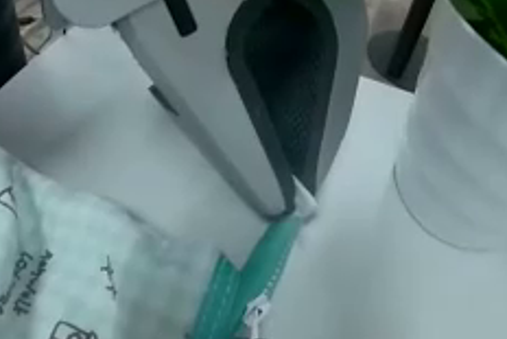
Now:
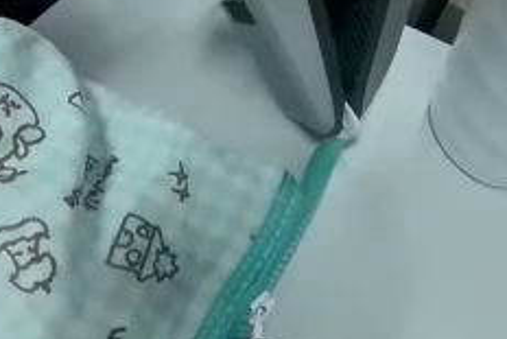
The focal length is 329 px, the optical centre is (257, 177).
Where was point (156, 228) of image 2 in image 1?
[90, 334]
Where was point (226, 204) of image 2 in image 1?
[155, 301]
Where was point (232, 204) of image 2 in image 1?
[161, 300]
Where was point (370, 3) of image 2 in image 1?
[313, 74]
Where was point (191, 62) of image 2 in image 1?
[142, 137]
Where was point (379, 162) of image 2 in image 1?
[342, 232]
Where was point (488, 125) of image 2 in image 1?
[454, 193]
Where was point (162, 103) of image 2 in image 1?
[106, 187]
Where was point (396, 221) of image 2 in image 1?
[359, 306]
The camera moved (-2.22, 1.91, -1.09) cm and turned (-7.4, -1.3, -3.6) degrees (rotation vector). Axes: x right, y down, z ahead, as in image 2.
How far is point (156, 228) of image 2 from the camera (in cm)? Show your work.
In image 1: (90, 334)
Lens distortion: too large to triangulate
Depth ≈ 12.3 cm
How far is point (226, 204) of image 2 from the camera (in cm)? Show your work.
In image 1: (155, 301)
Lens distortion: too large to triangulate
Depth ≈ 13.1 cm
